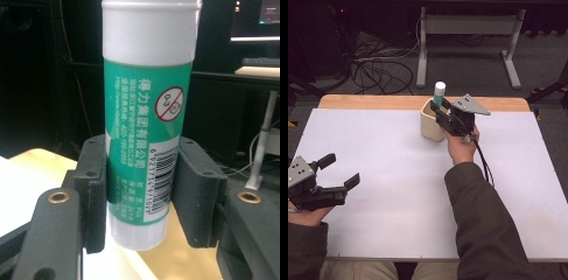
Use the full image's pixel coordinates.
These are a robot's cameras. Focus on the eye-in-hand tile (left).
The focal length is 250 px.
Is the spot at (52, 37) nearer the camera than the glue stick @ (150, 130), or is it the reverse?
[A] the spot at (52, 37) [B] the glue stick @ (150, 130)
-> B
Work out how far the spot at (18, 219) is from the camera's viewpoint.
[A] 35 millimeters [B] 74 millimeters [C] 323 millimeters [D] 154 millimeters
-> C
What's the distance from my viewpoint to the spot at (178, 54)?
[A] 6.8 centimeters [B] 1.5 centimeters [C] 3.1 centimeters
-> A
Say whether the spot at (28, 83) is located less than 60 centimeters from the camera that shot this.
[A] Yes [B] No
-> B
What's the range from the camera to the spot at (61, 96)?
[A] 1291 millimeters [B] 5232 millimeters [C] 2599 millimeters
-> A
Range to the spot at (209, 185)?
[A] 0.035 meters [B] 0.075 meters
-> B
